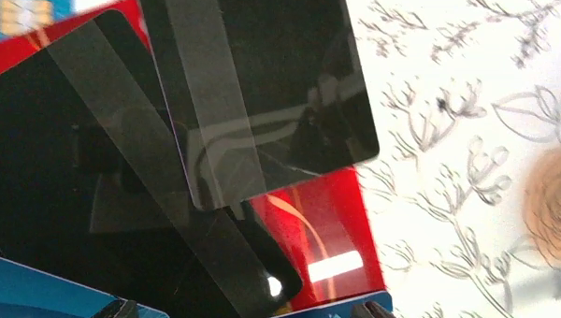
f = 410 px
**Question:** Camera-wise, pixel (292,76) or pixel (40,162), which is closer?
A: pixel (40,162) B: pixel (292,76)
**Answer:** A

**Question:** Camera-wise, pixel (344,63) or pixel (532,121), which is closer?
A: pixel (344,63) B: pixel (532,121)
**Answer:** A

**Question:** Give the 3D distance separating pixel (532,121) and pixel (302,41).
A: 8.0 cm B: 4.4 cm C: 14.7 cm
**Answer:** A

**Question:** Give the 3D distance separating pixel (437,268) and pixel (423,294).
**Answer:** 0.9 cm.

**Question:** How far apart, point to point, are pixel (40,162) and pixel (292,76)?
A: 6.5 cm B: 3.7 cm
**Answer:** A

